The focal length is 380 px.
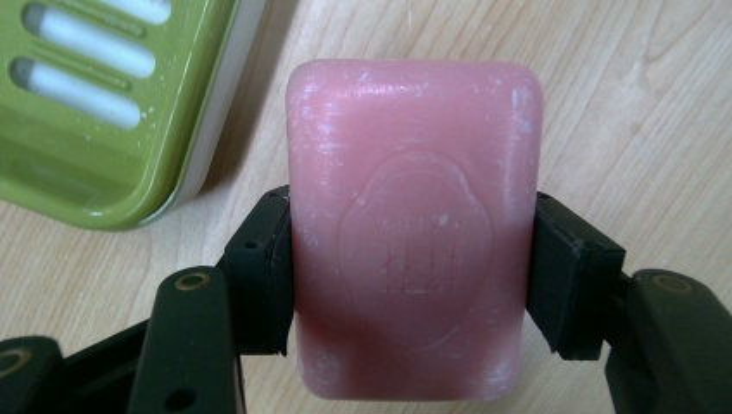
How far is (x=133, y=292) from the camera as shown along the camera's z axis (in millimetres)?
145

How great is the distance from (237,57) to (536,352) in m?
0.154

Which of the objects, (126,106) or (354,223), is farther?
(126,106)

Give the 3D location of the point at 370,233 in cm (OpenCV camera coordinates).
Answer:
(0.1, 0.5, 6.6)

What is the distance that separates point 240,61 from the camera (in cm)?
11.2

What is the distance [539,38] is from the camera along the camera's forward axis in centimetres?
12.5

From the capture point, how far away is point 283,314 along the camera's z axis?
72 millimetres

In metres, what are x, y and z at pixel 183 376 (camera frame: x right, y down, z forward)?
(-0.023, 0.022, 0.048)

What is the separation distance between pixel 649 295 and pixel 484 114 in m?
0.040

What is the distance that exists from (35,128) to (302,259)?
0.105 m

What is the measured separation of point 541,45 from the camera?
0.126 m

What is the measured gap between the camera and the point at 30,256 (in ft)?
0.465

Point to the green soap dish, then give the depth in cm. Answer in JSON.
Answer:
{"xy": [104, 111], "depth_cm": 11.8}

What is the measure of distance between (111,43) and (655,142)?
0.607 feet

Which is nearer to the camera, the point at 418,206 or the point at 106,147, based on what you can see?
the point at 418,206

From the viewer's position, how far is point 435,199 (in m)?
0.065

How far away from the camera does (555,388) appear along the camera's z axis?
15.5 cm

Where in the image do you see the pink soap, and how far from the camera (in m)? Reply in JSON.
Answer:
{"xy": [415, 233], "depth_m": 0.067}
